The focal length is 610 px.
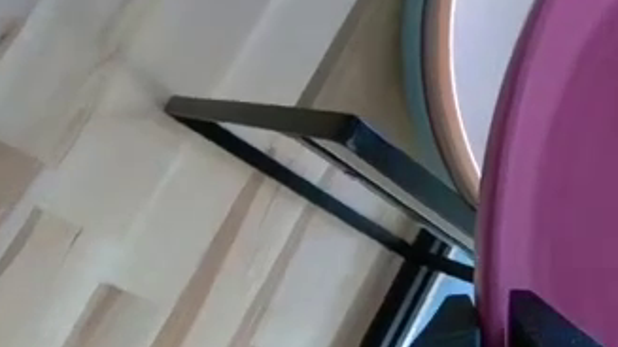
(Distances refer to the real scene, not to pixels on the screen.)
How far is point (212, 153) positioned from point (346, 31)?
0.156 m

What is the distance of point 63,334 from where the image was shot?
0.350m

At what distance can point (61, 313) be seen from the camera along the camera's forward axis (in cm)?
34.8

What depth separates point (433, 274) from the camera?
0.446 m

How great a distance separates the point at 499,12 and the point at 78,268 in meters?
0.251

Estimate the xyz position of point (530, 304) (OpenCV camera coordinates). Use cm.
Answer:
(3.5, 2.1, 9.3)

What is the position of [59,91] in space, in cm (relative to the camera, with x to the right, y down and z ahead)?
(-11.8, -3.9, 33.2)

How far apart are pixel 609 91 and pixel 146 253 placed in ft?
0.965

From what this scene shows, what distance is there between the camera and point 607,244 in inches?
4.79

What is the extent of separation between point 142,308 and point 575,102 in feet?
1.001

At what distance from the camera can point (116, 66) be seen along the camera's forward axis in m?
0.342

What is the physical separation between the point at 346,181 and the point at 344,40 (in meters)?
0.190

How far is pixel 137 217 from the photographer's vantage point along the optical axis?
358 mm

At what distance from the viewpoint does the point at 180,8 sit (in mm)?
352

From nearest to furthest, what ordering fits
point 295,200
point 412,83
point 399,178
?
1. point 399,178
2. point 412,83
3. point 295,200

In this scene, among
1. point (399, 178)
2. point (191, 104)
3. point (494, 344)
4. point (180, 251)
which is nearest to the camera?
point (494, 344)

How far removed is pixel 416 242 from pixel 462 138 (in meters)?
0.238

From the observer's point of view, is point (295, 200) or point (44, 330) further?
point (295, 200)

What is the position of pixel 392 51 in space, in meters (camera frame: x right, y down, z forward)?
(0.033, -0.048, 0.243)

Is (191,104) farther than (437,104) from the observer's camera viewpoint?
Yes

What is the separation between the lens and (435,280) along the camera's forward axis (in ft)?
1.470

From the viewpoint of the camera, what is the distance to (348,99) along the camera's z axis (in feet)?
0.780

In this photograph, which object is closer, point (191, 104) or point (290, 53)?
point (191, 104)
